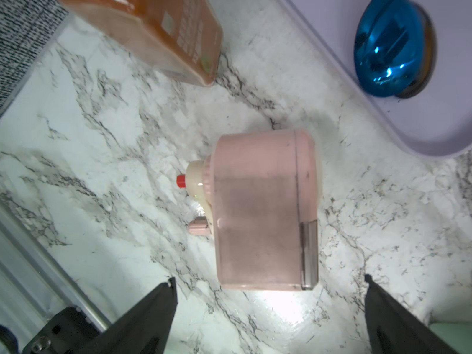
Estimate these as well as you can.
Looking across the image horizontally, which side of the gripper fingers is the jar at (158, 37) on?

left

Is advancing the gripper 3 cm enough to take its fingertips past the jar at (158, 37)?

No.

